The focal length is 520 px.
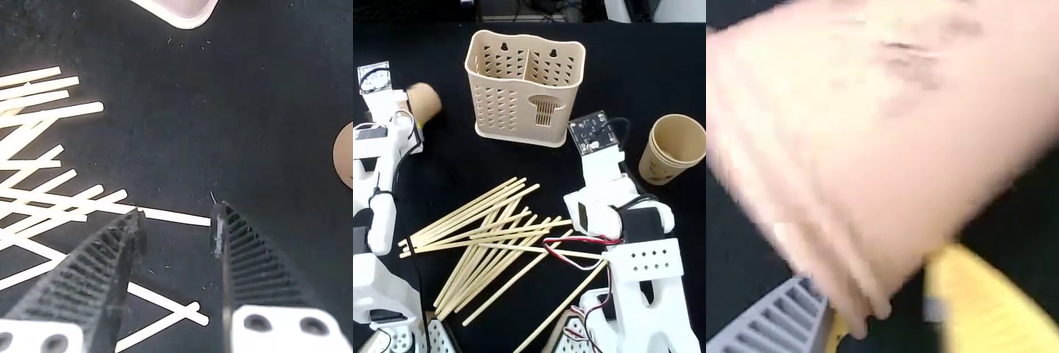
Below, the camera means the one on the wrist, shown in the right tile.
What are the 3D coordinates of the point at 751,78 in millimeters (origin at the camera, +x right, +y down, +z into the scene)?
(-25, -19, 101)

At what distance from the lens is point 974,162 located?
4.47 inches

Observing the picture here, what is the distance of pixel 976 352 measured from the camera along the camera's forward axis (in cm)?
9.0

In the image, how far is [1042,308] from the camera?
0.497ft

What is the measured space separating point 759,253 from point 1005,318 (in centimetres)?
7.8

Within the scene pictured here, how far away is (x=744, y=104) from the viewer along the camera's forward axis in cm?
10.0

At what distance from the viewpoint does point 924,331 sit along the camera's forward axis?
0.490ft

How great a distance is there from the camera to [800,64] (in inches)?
4.04

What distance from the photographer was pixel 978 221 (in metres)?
0.15

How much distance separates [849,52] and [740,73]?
2.2 centimetres

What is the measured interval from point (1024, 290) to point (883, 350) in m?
0.04

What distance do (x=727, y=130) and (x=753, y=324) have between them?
0.04 metres

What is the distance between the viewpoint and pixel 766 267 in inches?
5.87

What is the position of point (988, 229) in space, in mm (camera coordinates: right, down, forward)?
(31, 16, 154)

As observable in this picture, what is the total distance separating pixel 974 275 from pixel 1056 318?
54 mm

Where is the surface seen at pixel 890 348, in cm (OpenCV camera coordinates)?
(0.2, 4.9, 14.8)

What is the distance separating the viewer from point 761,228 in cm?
15.0

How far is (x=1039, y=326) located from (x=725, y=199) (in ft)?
0.31
